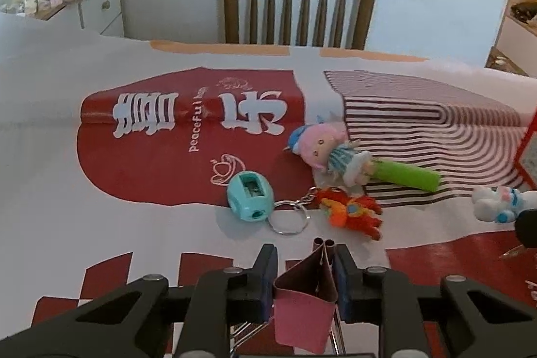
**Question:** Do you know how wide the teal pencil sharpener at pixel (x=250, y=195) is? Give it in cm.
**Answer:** 3.2cm

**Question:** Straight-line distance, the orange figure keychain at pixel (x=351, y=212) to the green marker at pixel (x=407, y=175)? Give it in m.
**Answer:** 0.064m

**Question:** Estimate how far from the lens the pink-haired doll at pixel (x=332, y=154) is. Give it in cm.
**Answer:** 27.8cm

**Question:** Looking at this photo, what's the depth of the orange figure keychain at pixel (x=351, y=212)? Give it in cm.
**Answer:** 24.7cm

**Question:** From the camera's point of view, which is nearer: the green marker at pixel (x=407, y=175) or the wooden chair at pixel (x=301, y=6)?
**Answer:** The green marker

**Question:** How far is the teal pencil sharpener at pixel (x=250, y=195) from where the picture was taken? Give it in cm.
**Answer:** 24.6cm

